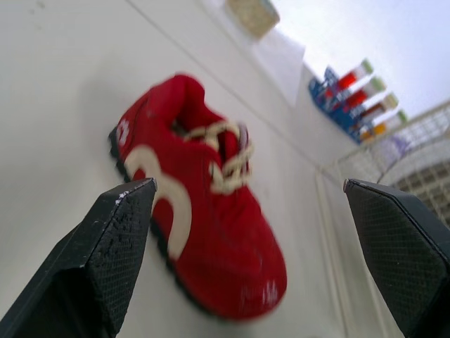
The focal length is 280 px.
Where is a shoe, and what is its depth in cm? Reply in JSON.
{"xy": [218, 244], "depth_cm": 14.8}
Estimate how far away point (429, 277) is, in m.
0.061
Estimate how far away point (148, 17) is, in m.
0.264
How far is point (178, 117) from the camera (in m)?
0.191
